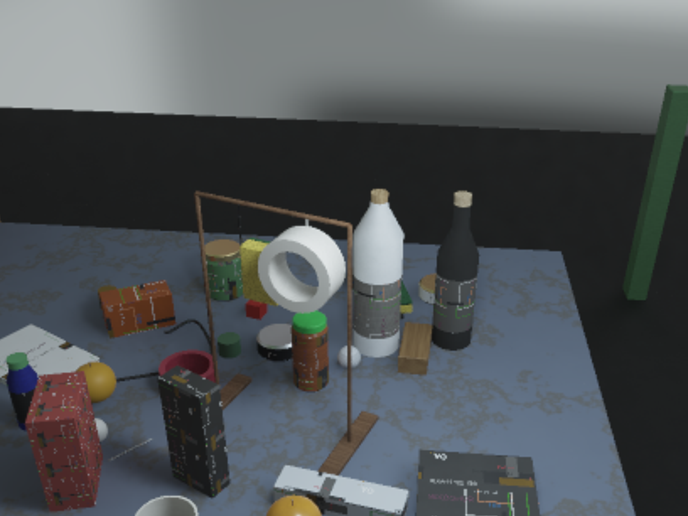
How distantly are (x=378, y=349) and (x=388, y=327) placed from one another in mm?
49

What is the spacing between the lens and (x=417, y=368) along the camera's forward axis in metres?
1.357

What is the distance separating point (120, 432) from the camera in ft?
4.031

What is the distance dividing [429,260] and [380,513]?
2.693ft

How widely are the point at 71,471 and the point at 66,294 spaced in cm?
65.1

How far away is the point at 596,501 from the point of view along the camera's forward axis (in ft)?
3.555

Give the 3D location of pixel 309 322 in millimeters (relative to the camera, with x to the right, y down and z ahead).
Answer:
(-57, 108, 1267)

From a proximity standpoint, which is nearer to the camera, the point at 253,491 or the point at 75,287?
the point at 253,491

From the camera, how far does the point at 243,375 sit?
134.6 cm

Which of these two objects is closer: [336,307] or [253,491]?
[253,491]

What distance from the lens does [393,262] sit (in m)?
1.332

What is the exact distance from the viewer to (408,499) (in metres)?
1.090

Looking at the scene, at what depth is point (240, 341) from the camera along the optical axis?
1.420 metres

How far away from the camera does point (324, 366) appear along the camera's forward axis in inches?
51.33

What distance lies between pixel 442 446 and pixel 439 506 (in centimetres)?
17.0

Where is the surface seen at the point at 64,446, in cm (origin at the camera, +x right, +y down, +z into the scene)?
(-37.6, 25.4, 102.7)

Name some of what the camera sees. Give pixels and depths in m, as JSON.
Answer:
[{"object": "jar", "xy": [311, 351], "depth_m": 1.275}, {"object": "box", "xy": [137, 309], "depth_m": 1.470}, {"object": "bottle", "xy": [456, 280], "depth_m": 1.364}]
